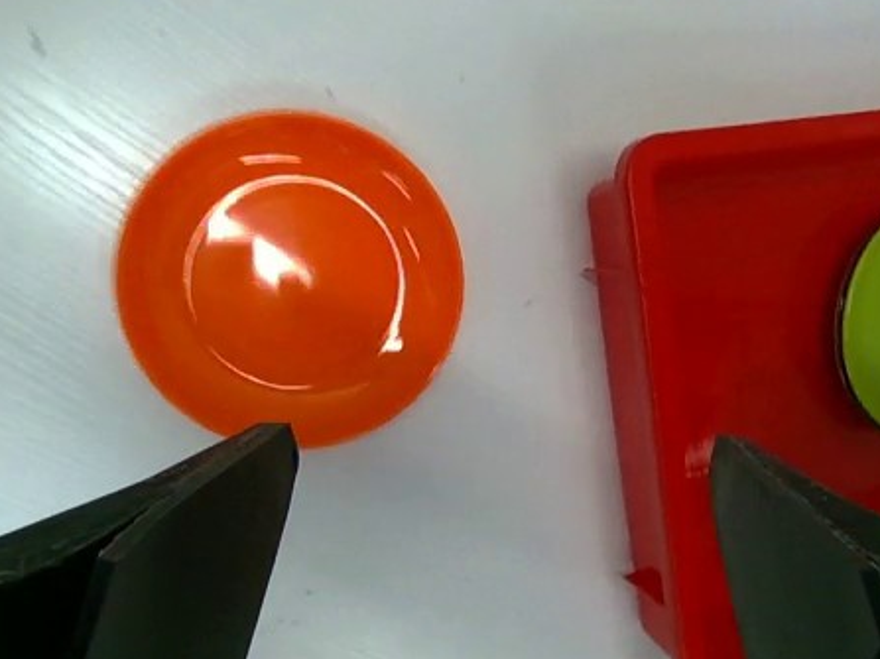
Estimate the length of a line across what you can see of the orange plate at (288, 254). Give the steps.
Real size ≈ 15.3 cm
Opposite edges: (117, 279), (461, 279)
Apparent size = 461 - 117 = 344 px
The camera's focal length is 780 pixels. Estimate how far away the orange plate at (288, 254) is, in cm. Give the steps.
Depth = focal length * real size / apparent size = 780 * 15.3 / 344 = 34.7 cm
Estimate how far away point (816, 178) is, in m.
0.463
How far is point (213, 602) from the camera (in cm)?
11.4
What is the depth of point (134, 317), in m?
0.332
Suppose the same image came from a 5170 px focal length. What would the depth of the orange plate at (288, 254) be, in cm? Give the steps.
Depth = focal length * real size / apparent size = 5170 * 15.3 / 344 = 229.9 cm
